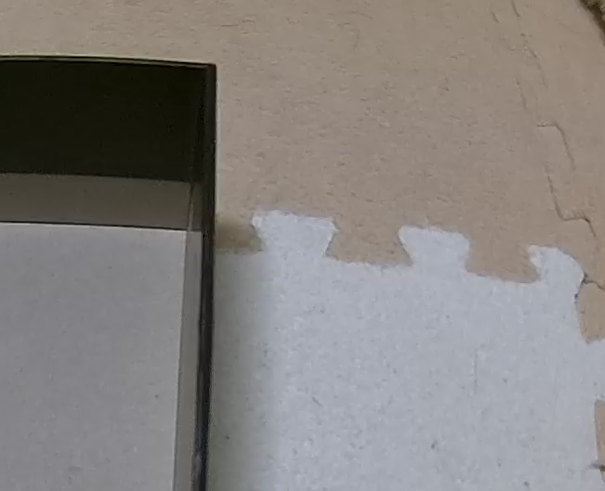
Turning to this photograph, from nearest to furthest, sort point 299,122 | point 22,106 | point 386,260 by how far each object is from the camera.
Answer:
point 22,106 < point 386,260 < point 299,122

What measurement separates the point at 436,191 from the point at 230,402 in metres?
0.107

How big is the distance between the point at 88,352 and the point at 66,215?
0.043 m

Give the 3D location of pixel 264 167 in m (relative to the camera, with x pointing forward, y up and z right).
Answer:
(0.231, 0.026, -0.012)

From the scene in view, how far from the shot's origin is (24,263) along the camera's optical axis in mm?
191

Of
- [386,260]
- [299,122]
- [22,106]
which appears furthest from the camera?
[299,122]

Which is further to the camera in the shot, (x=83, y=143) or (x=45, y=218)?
(x=45, y=218)

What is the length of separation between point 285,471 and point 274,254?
0.067 meters

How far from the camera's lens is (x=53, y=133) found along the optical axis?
6.63 inches

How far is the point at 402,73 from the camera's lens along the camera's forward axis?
271mm

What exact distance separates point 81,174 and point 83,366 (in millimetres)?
53

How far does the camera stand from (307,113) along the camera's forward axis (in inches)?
9.75

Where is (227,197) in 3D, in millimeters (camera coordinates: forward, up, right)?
(221, 16, -24)

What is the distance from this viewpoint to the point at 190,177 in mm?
187

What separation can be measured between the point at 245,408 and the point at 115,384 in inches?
1.41

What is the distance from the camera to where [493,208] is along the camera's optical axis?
24.2 cm

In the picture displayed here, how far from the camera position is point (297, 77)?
0.257m

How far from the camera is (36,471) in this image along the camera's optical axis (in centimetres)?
16.0

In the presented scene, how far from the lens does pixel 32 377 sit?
17.3cm

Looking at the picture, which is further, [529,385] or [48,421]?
[529,385]

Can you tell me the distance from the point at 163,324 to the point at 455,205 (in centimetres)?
11.1

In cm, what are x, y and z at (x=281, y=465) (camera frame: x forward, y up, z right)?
(17.7, -5.8, -0.5)

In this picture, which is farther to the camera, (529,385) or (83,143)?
(529,385)
